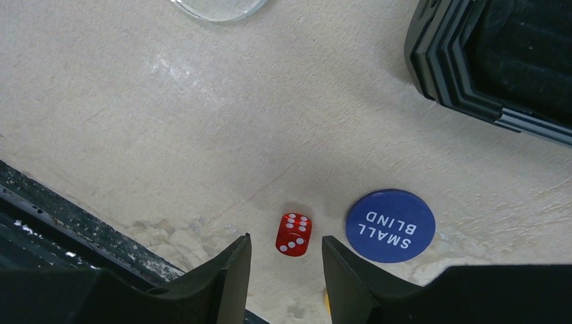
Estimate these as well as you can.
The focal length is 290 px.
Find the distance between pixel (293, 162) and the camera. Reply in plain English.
The distance between the camera and pixel (293, 162) comes out to 15.7 cm.
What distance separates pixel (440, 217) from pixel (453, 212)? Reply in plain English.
Measured point to point, pixel (440, 217) and pixel (453, 212) are 0.7 cm apart.
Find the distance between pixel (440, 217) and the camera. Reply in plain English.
The estimated depth of pixel (440, 217) from the camera is 15.9 cm.
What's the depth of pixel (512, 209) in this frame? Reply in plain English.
Pixel (512, 209) has a depth from the camera of 15.1 cm.
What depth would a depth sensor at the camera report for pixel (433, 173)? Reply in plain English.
As far as I can tell, pixel (433, 173) is 14.9 cm from the camera.
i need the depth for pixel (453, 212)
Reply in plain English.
Pixel (453, 212) sits 15.6 cm from the camera.
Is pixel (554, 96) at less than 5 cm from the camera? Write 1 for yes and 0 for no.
0
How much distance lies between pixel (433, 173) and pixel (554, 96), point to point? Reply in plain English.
In the real scene, pixel (433, 173) and pixel (554, 96) are separated by 6.3 cm, point to point.
